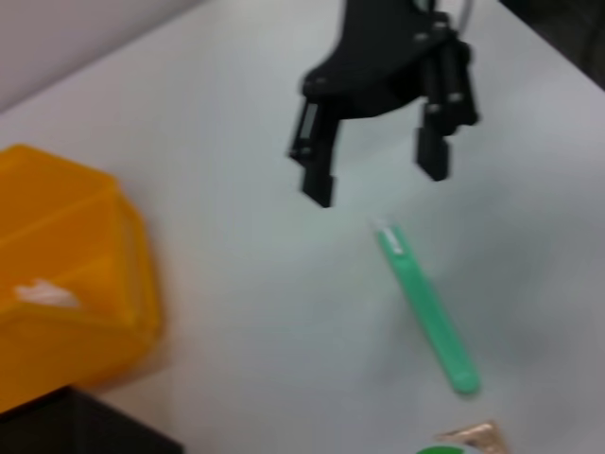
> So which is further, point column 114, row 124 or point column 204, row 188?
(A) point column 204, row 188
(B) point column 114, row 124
B
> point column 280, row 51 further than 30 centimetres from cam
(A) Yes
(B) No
A
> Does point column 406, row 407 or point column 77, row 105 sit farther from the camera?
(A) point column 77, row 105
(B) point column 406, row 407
A
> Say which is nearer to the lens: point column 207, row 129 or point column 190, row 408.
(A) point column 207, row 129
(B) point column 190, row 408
B
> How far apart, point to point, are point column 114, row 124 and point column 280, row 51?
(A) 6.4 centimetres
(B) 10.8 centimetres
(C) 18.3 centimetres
C
